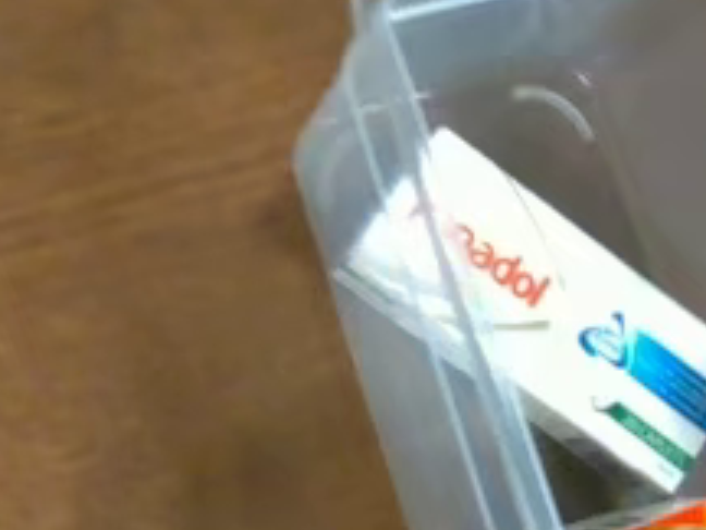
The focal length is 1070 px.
<question>What's the as-the-crow-flies distance from the point at 384,161 to the point at 174,296 (m)?</question>
<answer>In the real scene, the point at 384,161 and the point at 174,296 are separated by 0.090m, point to point.</answer>
<question>Tell me if the point at 655,194 is beyond 0.5m from the camera. True or false?</question>
<answer>False</answer>
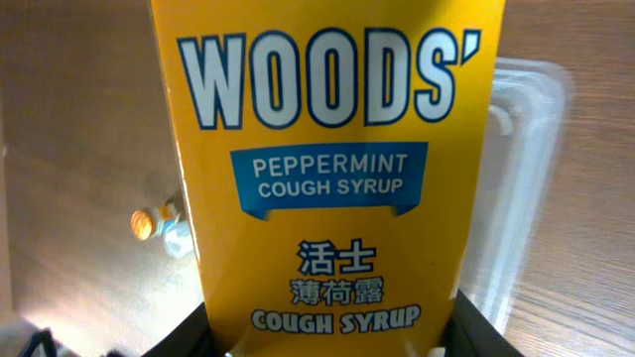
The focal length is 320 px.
<question>What's the as-the-crow-flies distance from the point at 374,267 to the point at 115,71 (m)?</question>
<answer>In the real scene, the point at 374,267 and the point at 115,71 are separated by 0.574m, point to point.</answer>
<question>Tell me if the point at 533,297 is beyond 0.15m from the camera. True or false?</question>
<answer>True</answer>
